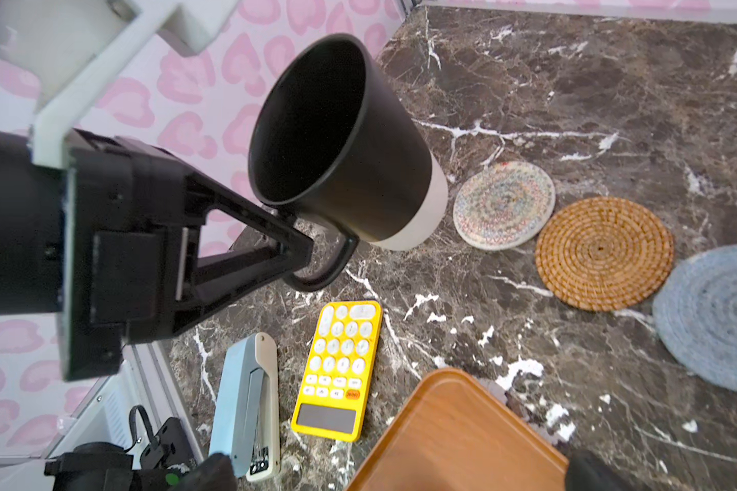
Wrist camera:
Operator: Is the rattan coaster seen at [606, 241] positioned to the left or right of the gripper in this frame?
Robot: Looks like right.
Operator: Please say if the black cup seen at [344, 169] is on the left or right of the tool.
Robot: That's left.
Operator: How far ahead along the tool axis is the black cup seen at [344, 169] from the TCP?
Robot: Still 10 centimetres.
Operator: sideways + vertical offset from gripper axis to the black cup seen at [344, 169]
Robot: To center the black cup seen at [344, 169] on the tool axis, the gripper moves 2 centimetres to the left and 6 centimetres up.
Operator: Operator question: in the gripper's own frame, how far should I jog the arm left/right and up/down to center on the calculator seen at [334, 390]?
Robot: The in-plane displacement from the gripper axis to the calculator seen at [334, 390] amounts to 6 centimetres to the left and 18 centimetres down.
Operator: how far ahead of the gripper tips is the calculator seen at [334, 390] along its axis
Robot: 21 centimetres or so.
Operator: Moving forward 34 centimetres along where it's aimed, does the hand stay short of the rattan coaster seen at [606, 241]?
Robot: No.
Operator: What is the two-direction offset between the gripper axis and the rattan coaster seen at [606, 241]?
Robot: The gripper should go 19 centimetres to the right and 3 centimetres down.
